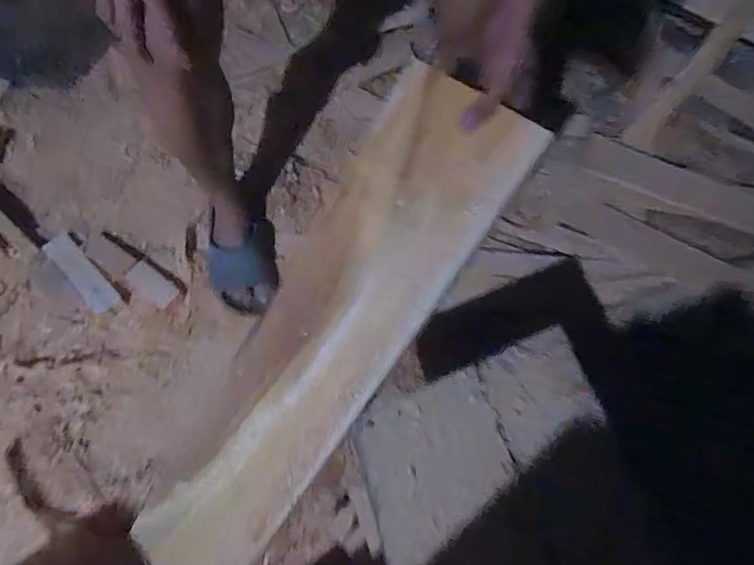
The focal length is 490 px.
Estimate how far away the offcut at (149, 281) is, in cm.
90.7
